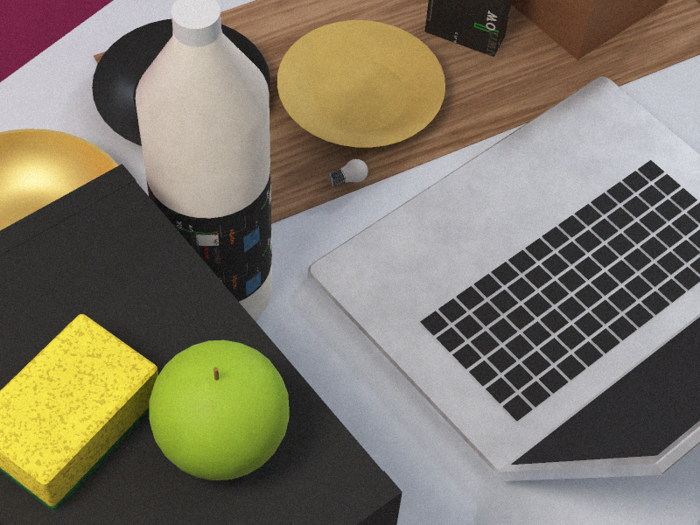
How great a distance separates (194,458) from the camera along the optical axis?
72.9 cm

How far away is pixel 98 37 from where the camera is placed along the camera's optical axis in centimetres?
123.3

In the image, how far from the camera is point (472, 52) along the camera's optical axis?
4.060ft

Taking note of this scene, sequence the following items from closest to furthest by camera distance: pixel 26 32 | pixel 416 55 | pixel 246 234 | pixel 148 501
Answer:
pixel 148 501, pixel 246 234, pixel 416 55, pixel 26 32

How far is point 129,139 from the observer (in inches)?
44.96

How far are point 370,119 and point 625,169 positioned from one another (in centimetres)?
22.4

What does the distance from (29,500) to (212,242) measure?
0.847ft

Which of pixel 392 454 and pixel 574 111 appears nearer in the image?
pixel 392 454

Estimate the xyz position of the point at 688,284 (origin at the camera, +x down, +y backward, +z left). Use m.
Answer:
(0.018, -1.088, -0.272)

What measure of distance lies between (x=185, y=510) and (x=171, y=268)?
165 mm

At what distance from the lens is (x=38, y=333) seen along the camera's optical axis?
824 millimetres

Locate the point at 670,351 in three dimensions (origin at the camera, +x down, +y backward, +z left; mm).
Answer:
(67, -1016, -241)

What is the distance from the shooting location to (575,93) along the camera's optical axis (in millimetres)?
1199

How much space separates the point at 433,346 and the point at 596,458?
0.683 feet

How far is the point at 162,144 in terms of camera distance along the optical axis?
877mm

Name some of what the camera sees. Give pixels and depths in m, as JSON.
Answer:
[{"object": "laptop", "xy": [545, 294], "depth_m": 1.078}, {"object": "bottle", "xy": [211, 150], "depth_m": 0.871}]

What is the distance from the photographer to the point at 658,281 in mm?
1089

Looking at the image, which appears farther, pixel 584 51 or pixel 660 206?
pixel 584 51
